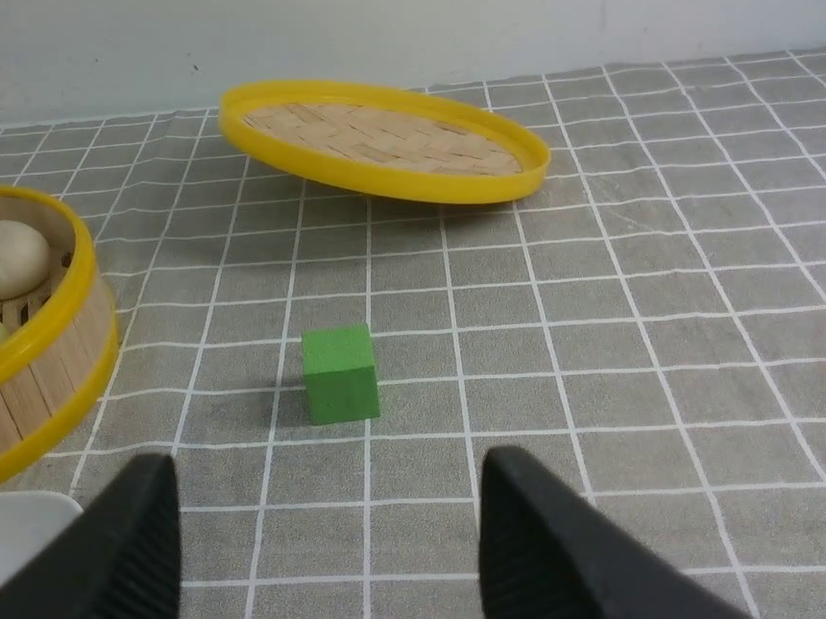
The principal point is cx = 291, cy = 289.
Input: in camera coordinates (x forward, y left, z up), what is the position of the flat yellow-rimmed woven lid? use meters.
Output: (0.636, -0.068, 0.110)
